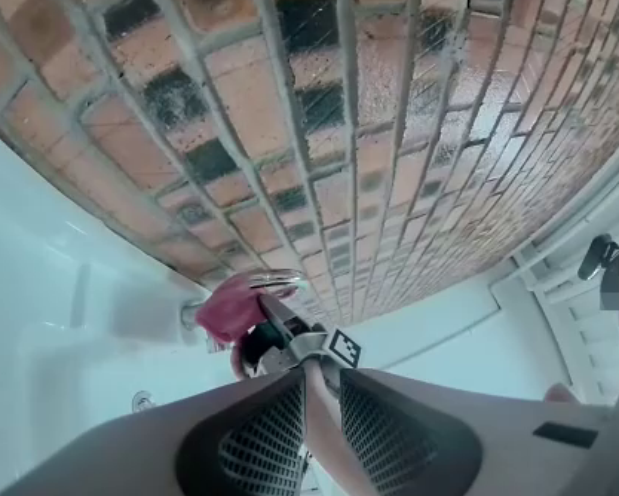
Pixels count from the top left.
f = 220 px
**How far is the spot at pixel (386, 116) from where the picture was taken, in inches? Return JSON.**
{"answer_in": 8.7}

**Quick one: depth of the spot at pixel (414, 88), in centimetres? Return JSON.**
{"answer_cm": 19.5}

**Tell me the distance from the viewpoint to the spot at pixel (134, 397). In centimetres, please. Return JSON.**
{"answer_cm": 32.3}

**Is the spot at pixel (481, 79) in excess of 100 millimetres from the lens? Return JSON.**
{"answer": true}

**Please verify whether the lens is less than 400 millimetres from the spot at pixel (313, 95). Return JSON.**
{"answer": true}

